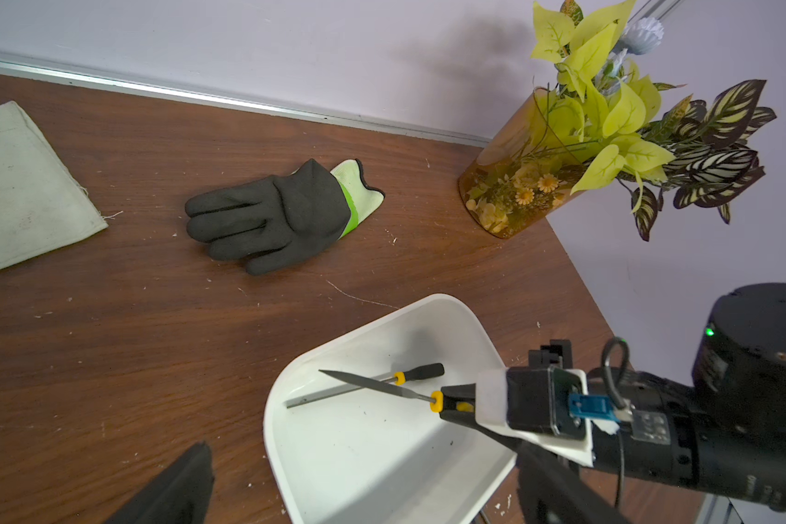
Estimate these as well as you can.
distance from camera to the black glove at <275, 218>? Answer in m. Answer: 0.331 meters
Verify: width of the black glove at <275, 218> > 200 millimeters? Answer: nope
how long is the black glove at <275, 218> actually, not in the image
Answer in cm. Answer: 16.7 centimeters
